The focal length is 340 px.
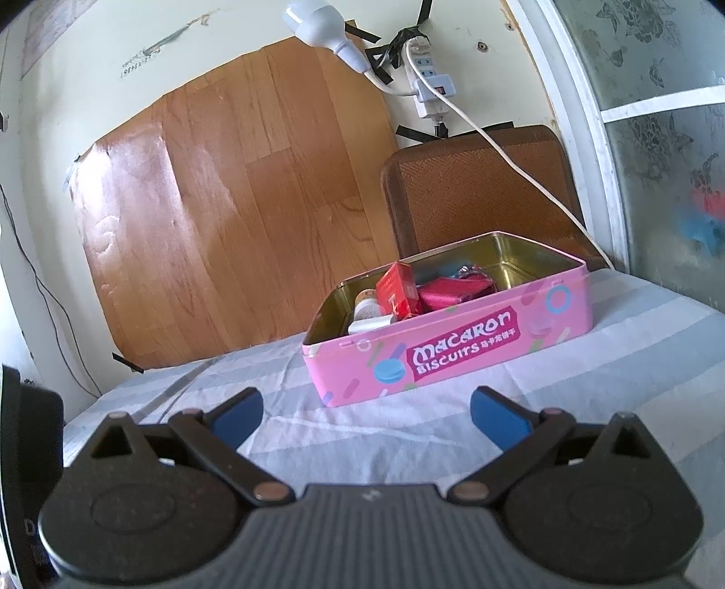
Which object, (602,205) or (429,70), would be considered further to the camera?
(602,205)

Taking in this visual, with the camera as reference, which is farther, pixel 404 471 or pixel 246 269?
pixel 246 269

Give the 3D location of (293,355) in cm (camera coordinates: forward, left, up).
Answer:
(52.1, 12.2, -6.6)

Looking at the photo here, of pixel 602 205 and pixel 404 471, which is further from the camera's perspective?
pixel 602 205

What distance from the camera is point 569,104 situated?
1.548 feet

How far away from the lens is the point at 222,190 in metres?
0.553

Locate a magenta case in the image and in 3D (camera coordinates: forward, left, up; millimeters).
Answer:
(453, 292), at (388, -96, 25)

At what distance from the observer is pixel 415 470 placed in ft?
0.734

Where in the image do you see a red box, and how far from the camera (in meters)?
(398, 289), 0.421 meters

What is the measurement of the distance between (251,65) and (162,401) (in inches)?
25.06

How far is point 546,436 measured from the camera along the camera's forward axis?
0.073 meters

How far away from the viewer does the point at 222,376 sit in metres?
0.538

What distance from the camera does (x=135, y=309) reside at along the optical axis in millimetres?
647

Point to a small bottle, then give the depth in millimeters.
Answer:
[368, 304], 462 millimeters

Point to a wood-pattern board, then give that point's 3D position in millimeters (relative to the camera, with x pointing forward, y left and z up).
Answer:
(236, 217), at (570, 247, 177)

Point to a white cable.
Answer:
(532, 181)

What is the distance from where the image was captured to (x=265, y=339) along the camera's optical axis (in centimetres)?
66.8

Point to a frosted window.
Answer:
(671, 172)

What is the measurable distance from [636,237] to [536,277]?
28.4cm

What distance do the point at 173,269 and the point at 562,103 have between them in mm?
847

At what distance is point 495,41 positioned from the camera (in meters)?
0.476

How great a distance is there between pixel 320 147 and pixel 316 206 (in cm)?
10.8

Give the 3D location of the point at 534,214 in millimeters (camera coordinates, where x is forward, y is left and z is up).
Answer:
(561, -305, 185)
